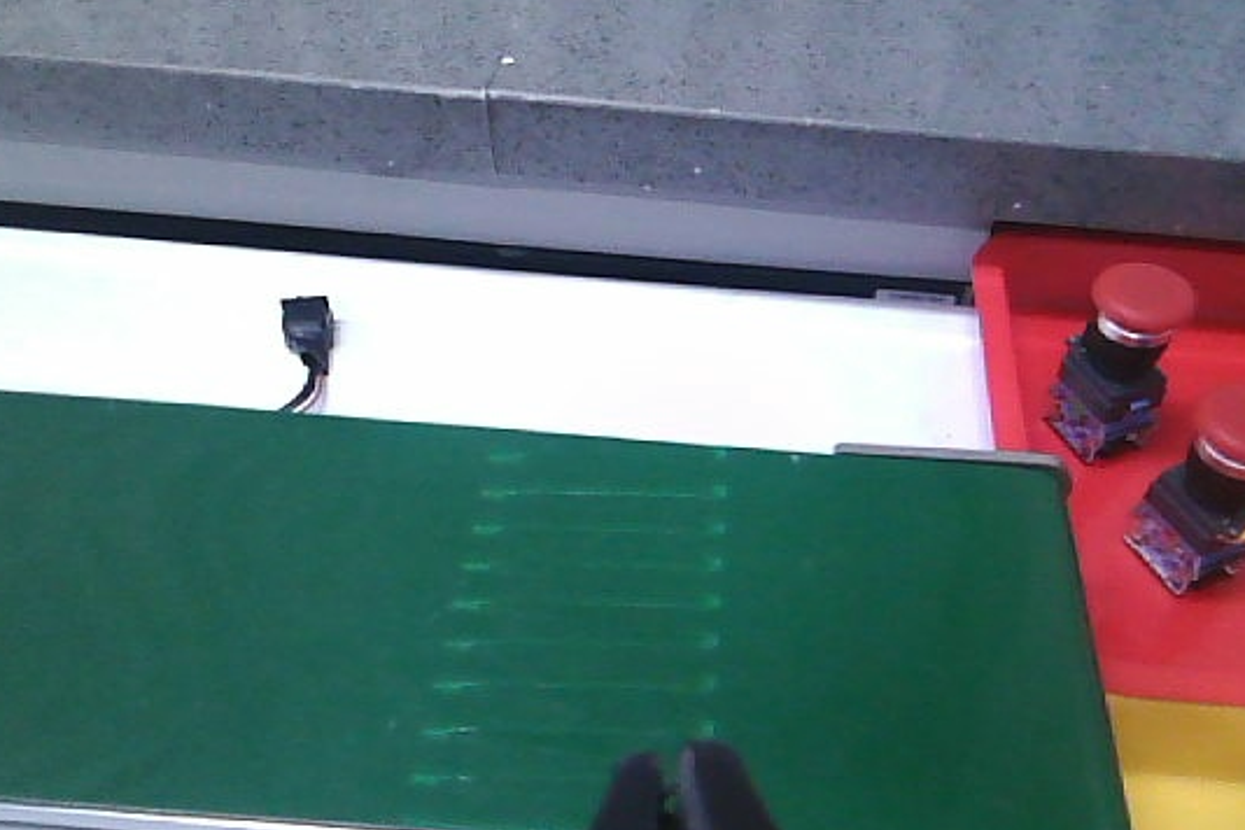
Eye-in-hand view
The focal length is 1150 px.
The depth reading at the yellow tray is 0.38 m.
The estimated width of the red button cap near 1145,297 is 0.04 m.
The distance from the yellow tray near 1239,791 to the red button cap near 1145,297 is 0.18 m.
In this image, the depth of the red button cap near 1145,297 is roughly 0.43 m.
